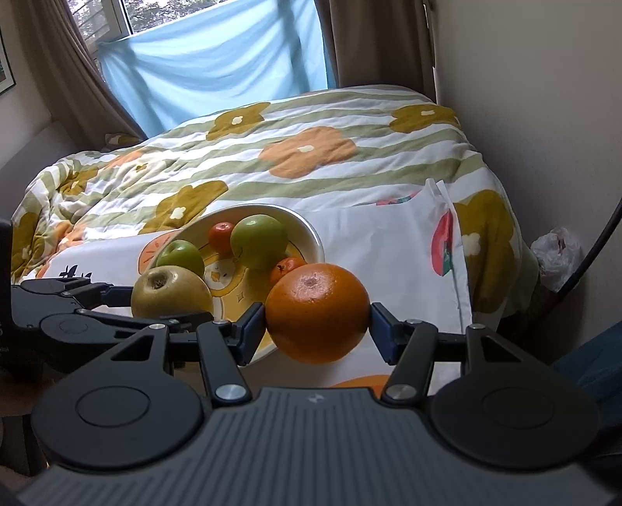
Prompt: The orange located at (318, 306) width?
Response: 46 mm

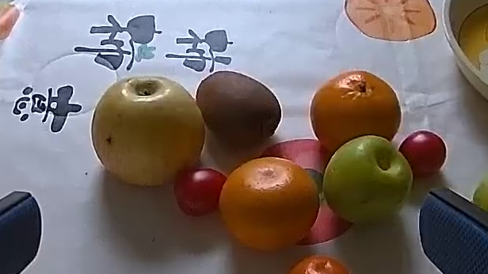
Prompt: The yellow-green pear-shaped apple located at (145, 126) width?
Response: 71 mm

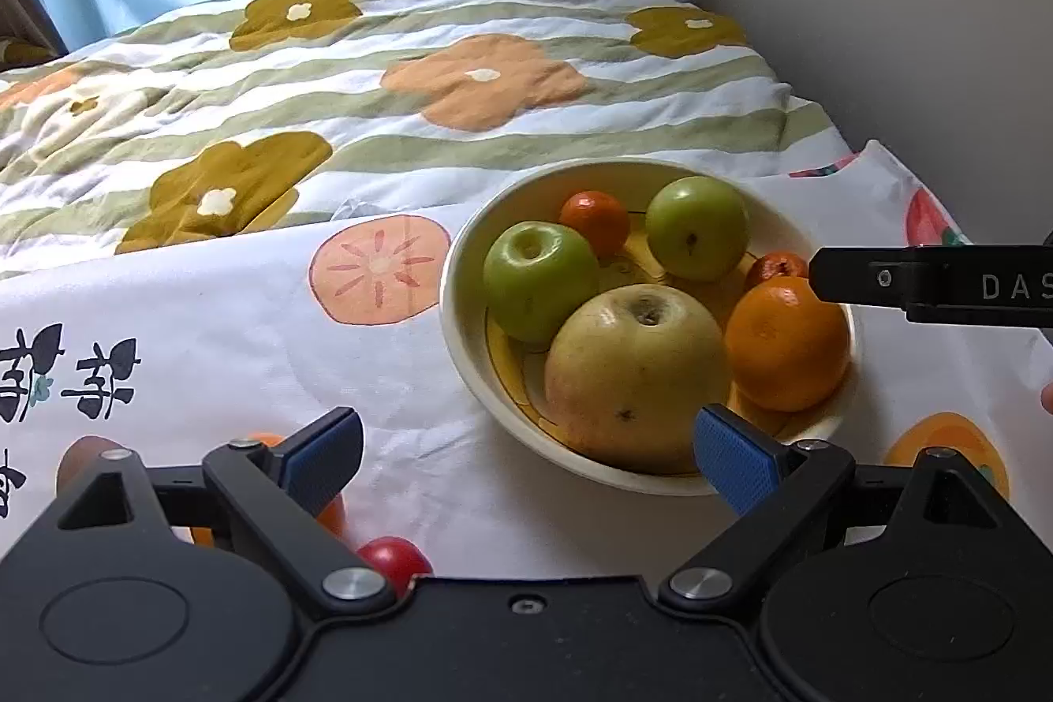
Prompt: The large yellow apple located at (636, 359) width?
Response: 67 mm

